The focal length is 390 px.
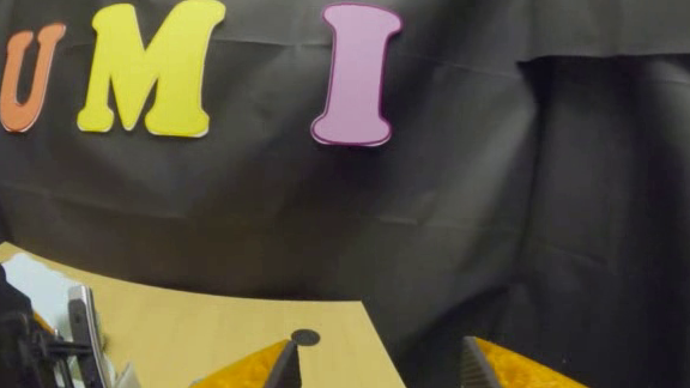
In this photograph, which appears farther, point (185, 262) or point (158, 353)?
point (185, 262)

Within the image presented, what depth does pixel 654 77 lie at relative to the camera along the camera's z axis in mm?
521

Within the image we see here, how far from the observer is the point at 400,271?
85.0 cm

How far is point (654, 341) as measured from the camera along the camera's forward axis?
50.4 cm

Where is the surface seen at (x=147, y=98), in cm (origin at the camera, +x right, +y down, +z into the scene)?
(-40.9, -22.5, 72.1)

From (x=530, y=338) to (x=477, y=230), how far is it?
0.327 metres

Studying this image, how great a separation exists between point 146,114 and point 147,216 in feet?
0.782

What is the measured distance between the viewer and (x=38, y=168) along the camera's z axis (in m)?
0.654

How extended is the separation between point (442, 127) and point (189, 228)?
58.6cm

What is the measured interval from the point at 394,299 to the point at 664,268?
22.86 inches

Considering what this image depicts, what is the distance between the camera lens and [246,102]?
74.7 cm

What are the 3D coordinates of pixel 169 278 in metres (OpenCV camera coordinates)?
(-0.390, 0.206, 0.789)

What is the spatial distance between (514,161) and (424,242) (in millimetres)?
302

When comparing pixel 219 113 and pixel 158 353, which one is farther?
pixel 219 113

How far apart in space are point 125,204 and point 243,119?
1.074 ft

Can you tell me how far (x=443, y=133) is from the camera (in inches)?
32.32

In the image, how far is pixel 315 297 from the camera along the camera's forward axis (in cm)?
83.5

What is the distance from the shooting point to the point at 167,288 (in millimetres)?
798

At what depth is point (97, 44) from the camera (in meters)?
0.654

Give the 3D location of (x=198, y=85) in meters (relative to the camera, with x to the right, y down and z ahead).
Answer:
(-0.297, -0.248, 0.729)
